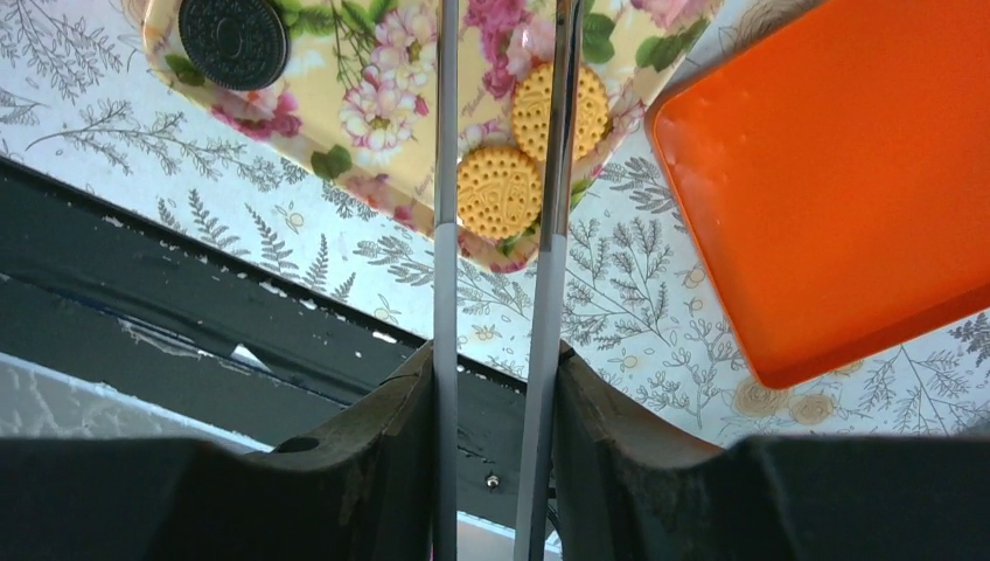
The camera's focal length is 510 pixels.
- Which way must the camera pan, right or left, for the black cookie at pixel (231, 29) to arrive at the middle of the frame?
= left
- Would the test x > width / 2 evaluate to true for the black cookie at pixel (231, 29)?
= no
- For someone facing the lens head-on, which arm, right or left, could reach the flowered tray at pixel (344, 113) without crossing their body?
= right
